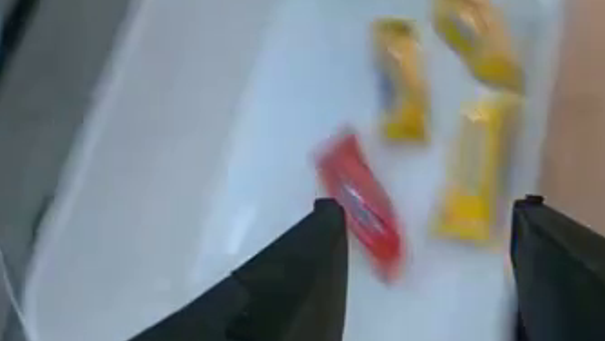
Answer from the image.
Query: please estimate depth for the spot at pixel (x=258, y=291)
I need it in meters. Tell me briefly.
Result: It's 0.073 m away.
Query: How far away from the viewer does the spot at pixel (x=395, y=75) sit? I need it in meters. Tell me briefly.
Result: That's 0.237 m.
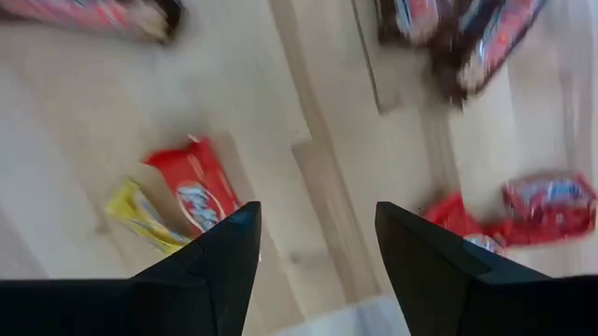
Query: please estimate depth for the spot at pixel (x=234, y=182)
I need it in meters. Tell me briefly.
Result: It's 0.183 m away.
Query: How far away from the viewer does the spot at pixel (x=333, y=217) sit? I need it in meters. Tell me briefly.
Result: That's 0.197 m.
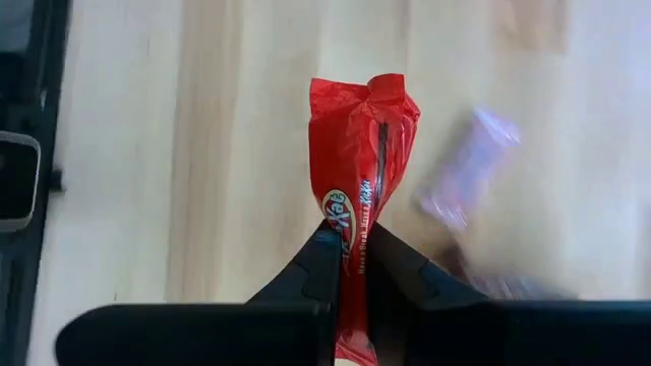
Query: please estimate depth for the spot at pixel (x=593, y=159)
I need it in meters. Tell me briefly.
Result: It's 0.172 m away.
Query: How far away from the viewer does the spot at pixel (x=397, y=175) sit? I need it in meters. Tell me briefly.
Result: That's 0.096 m.
